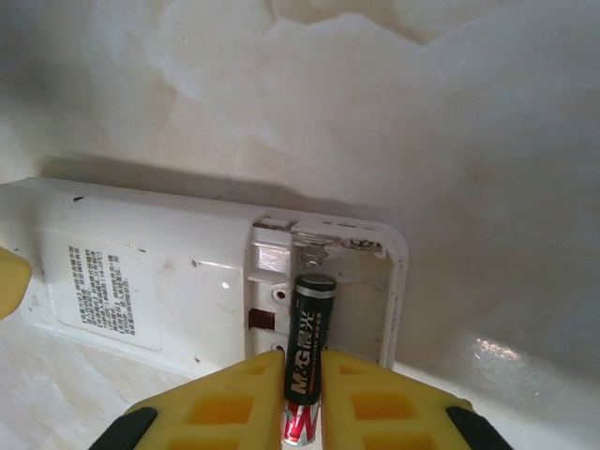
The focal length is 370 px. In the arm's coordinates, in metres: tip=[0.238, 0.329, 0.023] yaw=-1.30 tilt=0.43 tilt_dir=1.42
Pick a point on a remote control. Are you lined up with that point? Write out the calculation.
Remote control: pixel (160, 282)
Where the gripper would land: (302, 368)
Offset right in the picture ~ -0.038 m
Offset up in the picture ~ 0.019 m
Picture right, in the arm's axes = (cos(yaw), sin(yaw)) = (cos(-1.30), sin(-1.30)) = (0.267, -0.964)
Picture up, in the arm's axes = (-sin(yaw), cos(yaw)) = (0.964, 0.267)
Move = offset right * picture right + offset up * picture up = -0.038 * (0.267, -0.964) + 0.019 * (0.964, 0.267) = (0.008, 0.042) m
New position = tip + move = (0.238, 0.329) + (0.008, 0.042) = (0.246, 0.371) m
Length of the move = sqrt(0.008**2 + 0.042**2) = 0.043 m
Lined up (within 0.02 m)? 0.043 >= 0.02, so no
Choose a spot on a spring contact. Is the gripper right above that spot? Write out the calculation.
Spring contact: pixel (314, 251)
Where the gripper would land: (302, 368)
Offset right in the picture ~ 0.000 m
Offset up in the picture ~ 0.028 m
Picture right, in the arm's axes = (cos(yaw), sin(yaw)) = (cos(-1.30), sin(-1.30)) = (0.267, -0.964)
Picture up, in the arm's axes = (-sin(yaw), cos(yaw)) = (0.964, 0.267)
Move = offset right * picture right + offset up * picture up = 0.000 * (0.267, -0.964) + 0.028 * (0.964, 0.267) = (0.027, 0.007) m
New position = tip + move = (0.238, 0.329) + (0.027, 0.007) = (0.265, 0.336) m
Length of the move = sqrt(0.027**2 + 0.007**2) = 0.028 m
Lined up (within 0.02 m)? 0.028 >= 0.02, so no
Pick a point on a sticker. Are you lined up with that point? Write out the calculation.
Sticker: pixel (101, 292)
Where the gripper would land: (302, 368)
Offset right in the picture ~ -0.061 m
Offset up in the picture ~ 0.013 m
Picture right, in the arm's axes = (cos(yaw), sin(yaw)) = (cos(-1.30), sin(-1.30)) = (0.267, -0.964)
Picture up, in the arm's axes = (-sin(yaw), cos(yaw)) = (0.964, 0.267)
Move = offset right * picture right + offset up * picture up = -0.061 * (0.267, -0.964) + 0.013 * (0.964, 0.267) = (-0.004, 0.062) m
New position = tip + move = (0.238, 0.329) + (-0.004, 0.062) = (0.234, 0.391) m
Length of the move = sqrt((-0.004)**2 + 0.062**2) = 0.062 m
Lined up (within 0.02 m)? 0.062 >= 0.02, so no
